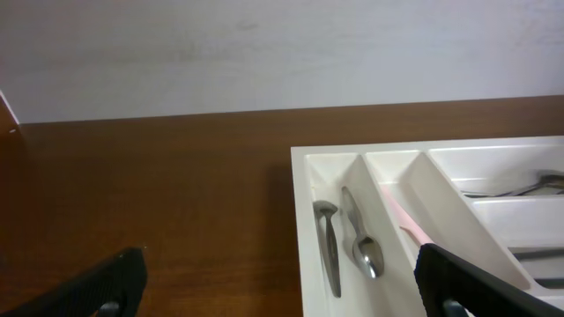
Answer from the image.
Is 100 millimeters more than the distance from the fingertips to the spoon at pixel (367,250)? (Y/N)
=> N.
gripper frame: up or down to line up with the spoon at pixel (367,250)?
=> Down.
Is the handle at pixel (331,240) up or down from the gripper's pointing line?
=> Down.
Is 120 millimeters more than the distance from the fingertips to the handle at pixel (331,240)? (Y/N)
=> N.
